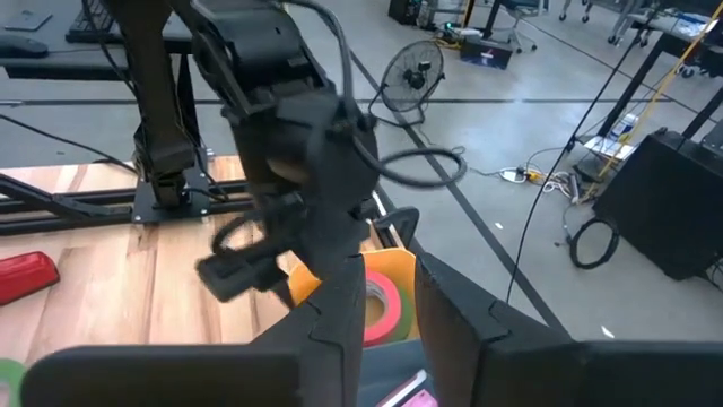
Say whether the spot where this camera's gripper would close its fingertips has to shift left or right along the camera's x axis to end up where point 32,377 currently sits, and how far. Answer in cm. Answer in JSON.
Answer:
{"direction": "left", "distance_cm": 4.2}

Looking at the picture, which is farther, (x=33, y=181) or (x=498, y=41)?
(x=498, y=41)

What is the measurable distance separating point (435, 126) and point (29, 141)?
2621 mm

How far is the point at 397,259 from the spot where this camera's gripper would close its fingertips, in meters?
0.489

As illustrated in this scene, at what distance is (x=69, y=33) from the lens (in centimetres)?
97.9

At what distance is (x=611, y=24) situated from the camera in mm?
6158

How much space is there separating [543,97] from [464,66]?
2.956 ft

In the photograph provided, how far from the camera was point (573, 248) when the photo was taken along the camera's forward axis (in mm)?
1997

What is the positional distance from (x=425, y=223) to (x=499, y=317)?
1.993m

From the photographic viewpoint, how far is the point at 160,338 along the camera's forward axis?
0.503 meters

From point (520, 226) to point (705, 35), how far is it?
1.341 m

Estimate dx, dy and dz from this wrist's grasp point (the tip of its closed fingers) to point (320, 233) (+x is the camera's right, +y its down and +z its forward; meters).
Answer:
(-0.041, 0.003, 0.182)

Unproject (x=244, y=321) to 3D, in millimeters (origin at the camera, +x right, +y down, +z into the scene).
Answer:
(-168, 171, 541)

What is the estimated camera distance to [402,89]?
9.065 feet

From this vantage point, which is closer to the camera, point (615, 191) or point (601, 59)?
point (615, 191)

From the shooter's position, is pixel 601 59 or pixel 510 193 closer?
pixel 510 193

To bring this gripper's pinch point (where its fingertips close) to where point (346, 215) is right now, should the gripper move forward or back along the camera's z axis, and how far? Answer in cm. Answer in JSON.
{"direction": "forward", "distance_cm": 18.6}

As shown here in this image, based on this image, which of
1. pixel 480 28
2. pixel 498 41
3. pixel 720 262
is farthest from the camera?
pixel 480 28

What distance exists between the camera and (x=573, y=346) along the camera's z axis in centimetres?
4.1

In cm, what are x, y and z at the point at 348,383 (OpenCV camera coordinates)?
(-0.2, 3.2, 6.5)

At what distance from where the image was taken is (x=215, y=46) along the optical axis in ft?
0.846

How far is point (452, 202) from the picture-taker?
2.208 m

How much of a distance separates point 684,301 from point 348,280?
2497mm

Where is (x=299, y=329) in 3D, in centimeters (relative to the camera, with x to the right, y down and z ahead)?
(-1.0, 2.1, 6.2)

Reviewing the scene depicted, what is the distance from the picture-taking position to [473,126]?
3.000 metres

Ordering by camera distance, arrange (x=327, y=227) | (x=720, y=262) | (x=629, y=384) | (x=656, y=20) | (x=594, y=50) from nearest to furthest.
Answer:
(x=629, y=384)
(x=327, y=227)
(x=720, y=262)
(x=656, y=20)
(x=594, y=50)

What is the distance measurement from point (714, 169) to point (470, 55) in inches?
115.96
